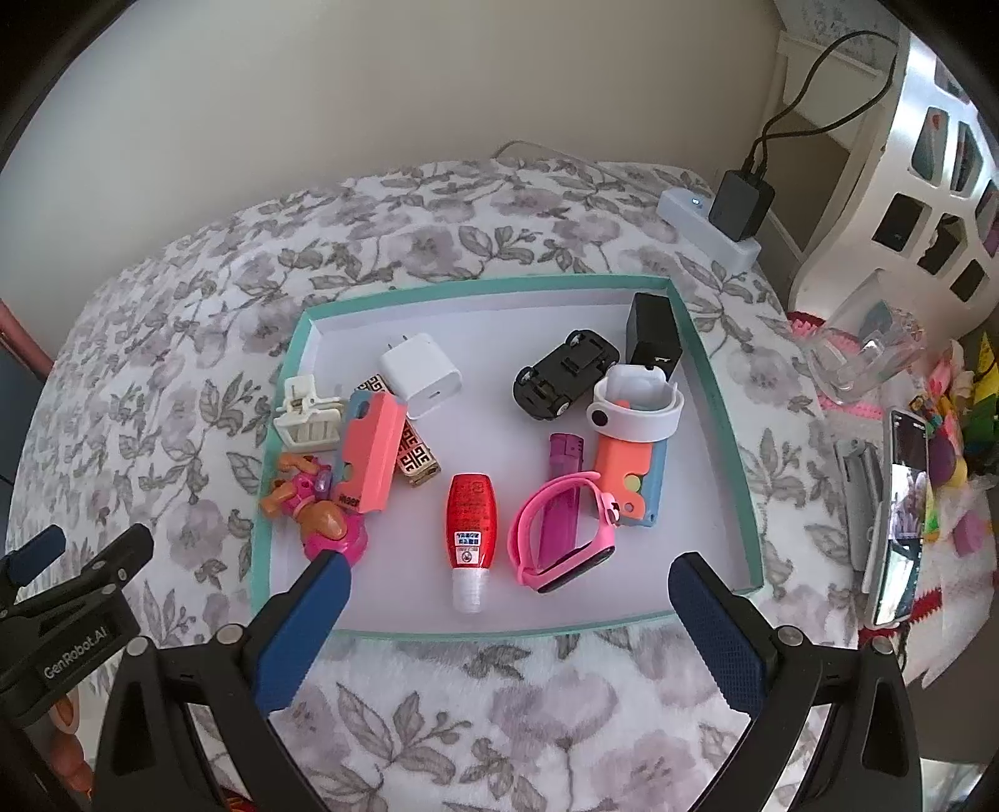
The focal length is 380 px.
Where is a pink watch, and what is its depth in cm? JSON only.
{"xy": [546, 579], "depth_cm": 18.1}
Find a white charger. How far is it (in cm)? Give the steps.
Pixel: (418, 370)
Endpoints: (400, 343), (440, 403)
Size in pixels = sqrt((440 - 400)^2 + (403 - 343)^2) = 72 px
True size: about 4.8 cm
Distance from the camera = focal length * true size / size in pixels = 380 * 4.8 / 72 = 25.3 cm
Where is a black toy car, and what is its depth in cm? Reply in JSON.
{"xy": [546, 387], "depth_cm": 23.2}
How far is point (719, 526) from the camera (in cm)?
21.2
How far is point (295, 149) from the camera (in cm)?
38.4
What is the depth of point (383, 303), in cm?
27.3
